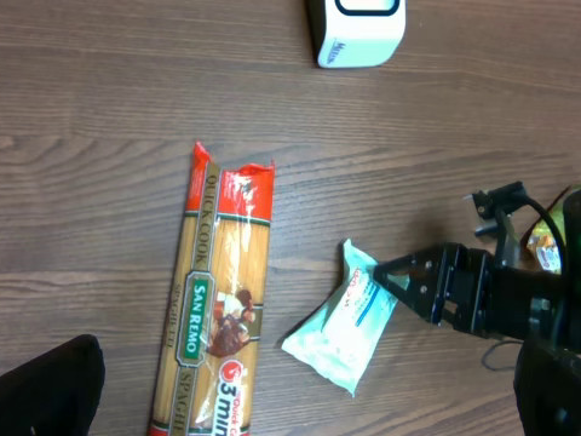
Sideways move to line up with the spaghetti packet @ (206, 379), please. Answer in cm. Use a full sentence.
In the left-right direction, the spaghetti packet @ (206, 379) is displaced from the claw by 8.1 centimetres left.
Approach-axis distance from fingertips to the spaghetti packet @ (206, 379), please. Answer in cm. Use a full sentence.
Only counting the approach direction, the spaghetti packet @ (206, 379) is forward of the fingertip plane by 16.4 centimetres.
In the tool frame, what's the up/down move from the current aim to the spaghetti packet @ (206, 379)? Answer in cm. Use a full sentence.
In the end effector frame, the vertical misalignment between the approach axis and the spaghetti packet @ (206, 379) is 19.3 centimetres down.
